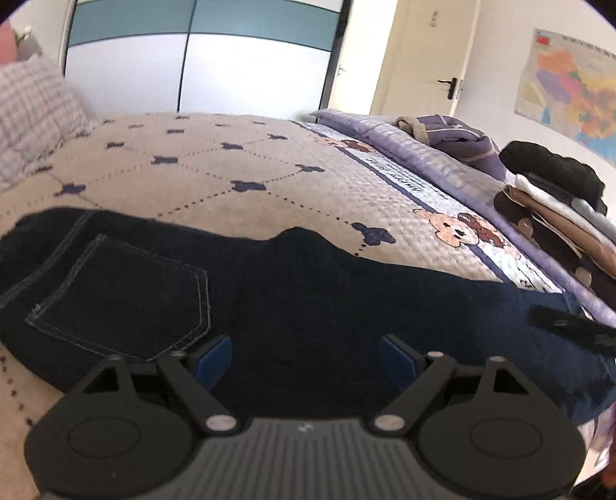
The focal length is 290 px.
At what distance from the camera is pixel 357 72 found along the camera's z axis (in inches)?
90.75

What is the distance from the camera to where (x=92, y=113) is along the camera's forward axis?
1.127 m

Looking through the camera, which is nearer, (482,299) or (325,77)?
(482,299)

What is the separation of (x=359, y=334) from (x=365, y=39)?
2.857m

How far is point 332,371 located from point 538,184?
607 mm

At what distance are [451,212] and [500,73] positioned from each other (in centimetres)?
175.6

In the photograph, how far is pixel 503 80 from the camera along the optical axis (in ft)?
4.153

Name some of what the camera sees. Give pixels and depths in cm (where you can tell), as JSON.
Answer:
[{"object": "beige quilted bedspread", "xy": [215, 169], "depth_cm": 48.4}, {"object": "purple quilt", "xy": [385, 135], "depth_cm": 90.0}, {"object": "door", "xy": [427, 54], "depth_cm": 166.1}, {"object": "wardrobe", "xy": [238, 69], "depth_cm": 131.1}, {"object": "checked pillow", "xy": [34, 115]}, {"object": "stitched back pocket", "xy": [126, 300], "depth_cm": 17.7}]

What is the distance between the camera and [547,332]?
257mm

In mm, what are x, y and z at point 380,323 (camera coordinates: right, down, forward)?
(61, 42, 223)

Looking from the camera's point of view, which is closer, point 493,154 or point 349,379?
point 349,379

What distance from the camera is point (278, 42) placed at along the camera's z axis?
1.269 meters

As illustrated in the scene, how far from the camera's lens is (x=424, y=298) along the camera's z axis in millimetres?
260

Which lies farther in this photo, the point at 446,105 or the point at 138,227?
the point at 446,105

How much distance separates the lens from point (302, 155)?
677 millimetres

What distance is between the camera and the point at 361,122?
1.007m

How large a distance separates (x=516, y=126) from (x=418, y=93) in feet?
2.923

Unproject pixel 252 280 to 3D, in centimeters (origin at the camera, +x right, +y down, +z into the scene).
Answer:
(-4.2, 0.8, 23.1)
